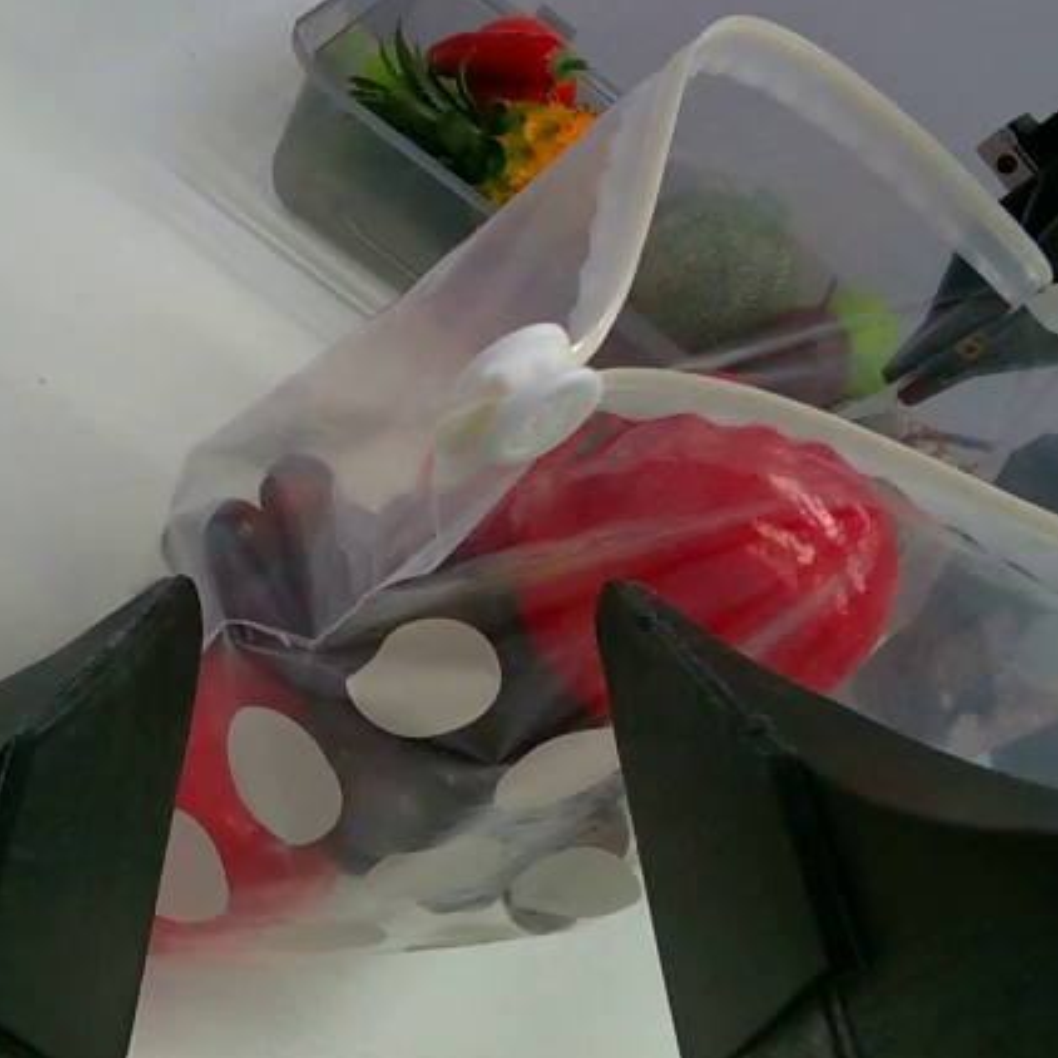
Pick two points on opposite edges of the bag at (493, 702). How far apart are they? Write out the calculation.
Actual size ≈ 25.6 cm
Endpoints: (183, 951), (1044, 262)
Apparent size = sqrt((1044 - 183)^2 + (951 - 262)^2) = 1103 px
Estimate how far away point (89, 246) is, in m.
0.427
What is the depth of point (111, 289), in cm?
41.9
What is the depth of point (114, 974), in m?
0.107
